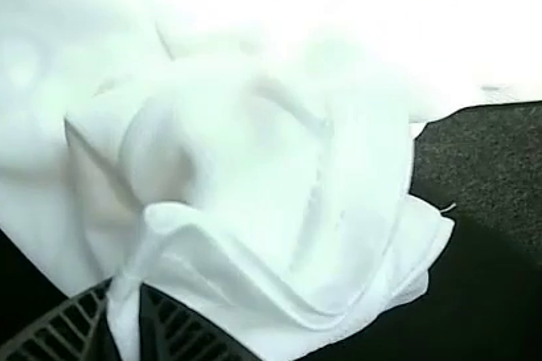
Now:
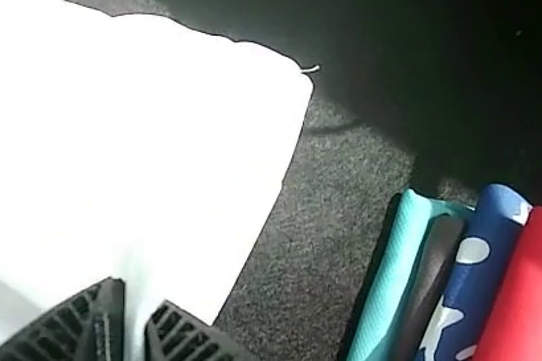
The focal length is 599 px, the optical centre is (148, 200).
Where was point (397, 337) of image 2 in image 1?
out of view
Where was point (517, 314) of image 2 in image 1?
out of view
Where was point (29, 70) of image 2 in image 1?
out of view
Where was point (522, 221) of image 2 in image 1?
out of view
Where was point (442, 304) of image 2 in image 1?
out of view
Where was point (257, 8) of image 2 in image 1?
out of view
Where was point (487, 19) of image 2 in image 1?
out of view
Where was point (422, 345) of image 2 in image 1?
out of view
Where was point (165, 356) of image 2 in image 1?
on the gripper
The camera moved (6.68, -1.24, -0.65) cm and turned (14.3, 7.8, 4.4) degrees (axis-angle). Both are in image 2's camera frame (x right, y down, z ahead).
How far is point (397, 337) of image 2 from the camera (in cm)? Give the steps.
In image 1: out of view, so can't triangulate
Depth ≈ 21.3 cm
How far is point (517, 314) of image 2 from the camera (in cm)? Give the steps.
In image 1: out of view, so can't triangulate
Depth ≈ 17.7 cm
